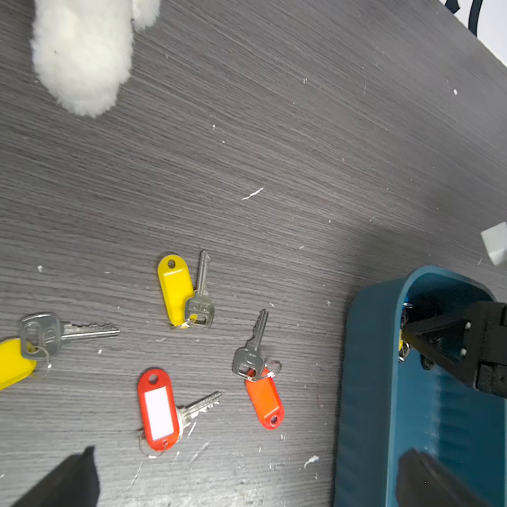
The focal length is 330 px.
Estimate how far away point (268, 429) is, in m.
0.26
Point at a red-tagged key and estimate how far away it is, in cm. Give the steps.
Pixel: (264, 394)
Opposite edges: (258, 380), (277, 428)
Apparent span = sqrt((277 - 258)^2 + (428 - 380)^2) = 52 px
True span ≈ 4.0 cm
Distance from the camera = focal length * true span / apparent span = 330 * 4.0 / 52 = 25.4 cm
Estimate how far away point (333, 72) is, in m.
0.33
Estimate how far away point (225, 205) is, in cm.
26.1
